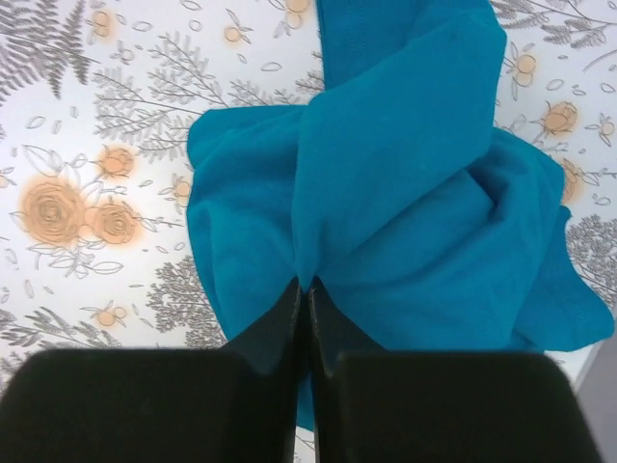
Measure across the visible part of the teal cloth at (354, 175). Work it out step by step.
True size ≈ 20.2 cm
Opposite edges: (195, 175), (563, 175)
Size in the image = 563 − 195 = 368 px
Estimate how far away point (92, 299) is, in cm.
25.6
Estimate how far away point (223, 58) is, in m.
0.224
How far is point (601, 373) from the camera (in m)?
0.258
